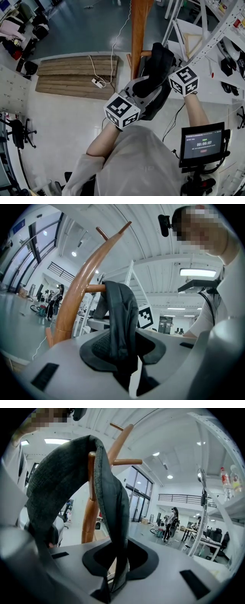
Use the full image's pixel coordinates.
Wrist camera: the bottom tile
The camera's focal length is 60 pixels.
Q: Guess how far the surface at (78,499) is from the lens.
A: 2.12 metres
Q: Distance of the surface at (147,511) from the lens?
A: 5.17 metres
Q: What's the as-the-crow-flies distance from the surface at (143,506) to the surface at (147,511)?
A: 0.72 metres
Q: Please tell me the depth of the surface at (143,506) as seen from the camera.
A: 4.91 metres
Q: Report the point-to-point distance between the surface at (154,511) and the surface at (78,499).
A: 5.58 metres
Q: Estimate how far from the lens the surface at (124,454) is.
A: 1.37 metres
